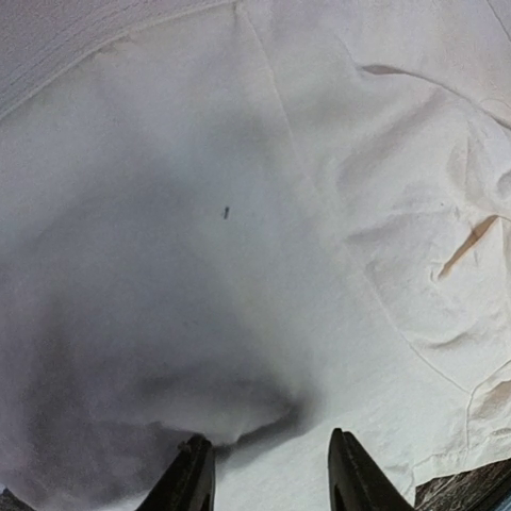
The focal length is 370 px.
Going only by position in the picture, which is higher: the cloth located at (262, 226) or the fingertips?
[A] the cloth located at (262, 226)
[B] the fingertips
A
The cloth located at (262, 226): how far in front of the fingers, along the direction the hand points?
0.7 in.
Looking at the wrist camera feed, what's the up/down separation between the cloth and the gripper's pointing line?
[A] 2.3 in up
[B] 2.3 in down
A
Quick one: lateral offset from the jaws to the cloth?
0.1 in to the left.
